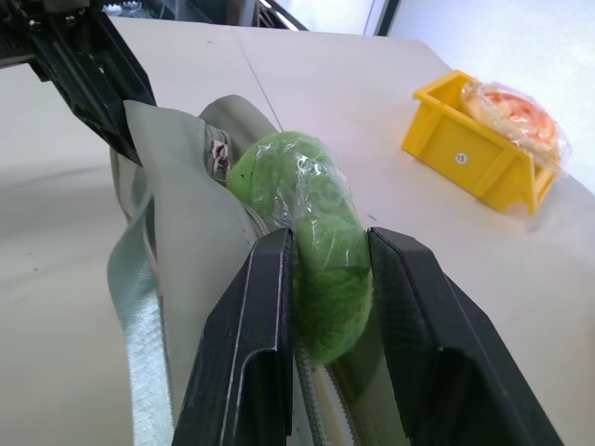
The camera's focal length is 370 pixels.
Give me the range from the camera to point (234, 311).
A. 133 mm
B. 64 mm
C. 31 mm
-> B
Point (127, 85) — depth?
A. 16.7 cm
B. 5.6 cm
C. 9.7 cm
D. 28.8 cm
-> A
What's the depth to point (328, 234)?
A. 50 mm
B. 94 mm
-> B
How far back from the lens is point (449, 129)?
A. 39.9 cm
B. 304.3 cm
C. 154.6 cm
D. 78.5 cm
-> A
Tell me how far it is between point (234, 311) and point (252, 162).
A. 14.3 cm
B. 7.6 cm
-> B
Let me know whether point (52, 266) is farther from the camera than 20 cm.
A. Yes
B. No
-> A
